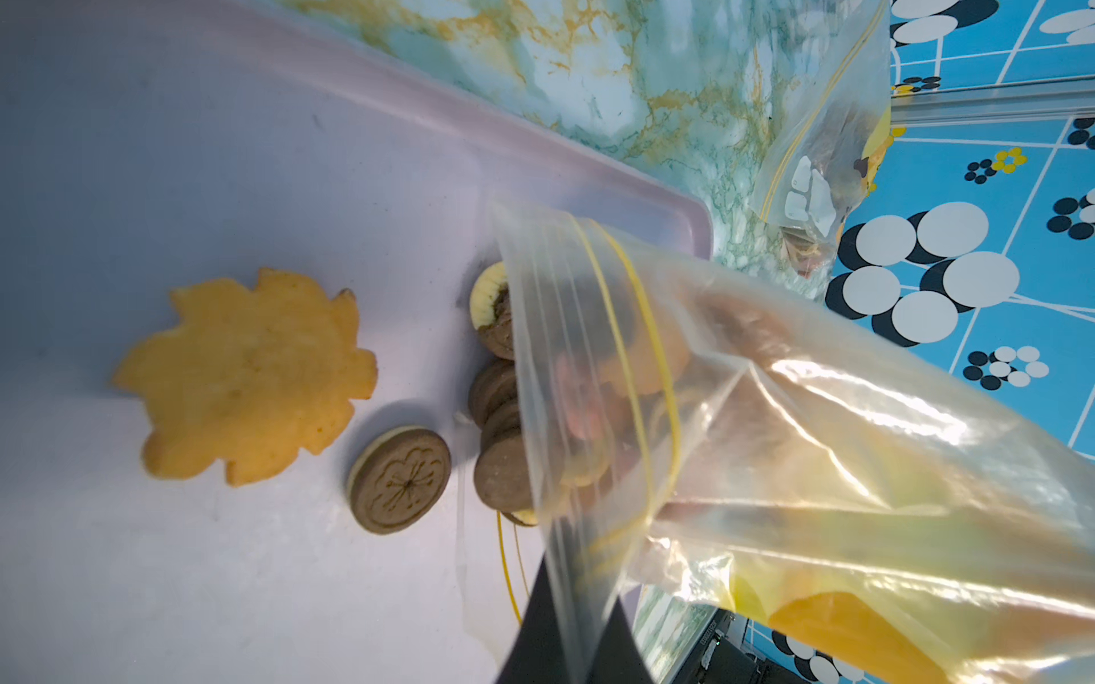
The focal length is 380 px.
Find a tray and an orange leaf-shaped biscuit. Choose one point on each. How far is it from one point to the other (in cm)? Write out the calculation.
Tray: at (214, 143), depth: about 8.2 cm
Orange leaf-shaped biscuit: at (245, 381), depth: about 8.9 cm
Gap across the image: about 4.9 cm
Depth gap = 8.9 - 8.2 = 0.7 cm
Total distance = sqrt(gap across the image^2 + depth gap^2) = sqrt(4.9^2 + 0.7^2) = 4.9 cm
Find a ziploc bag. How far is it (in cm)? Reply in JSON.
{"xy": [811, 179], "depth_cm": 34.3}
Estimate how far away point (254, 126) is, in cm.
8.6
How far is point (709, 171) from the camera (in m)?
0.250
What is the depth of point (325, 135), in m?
0.096
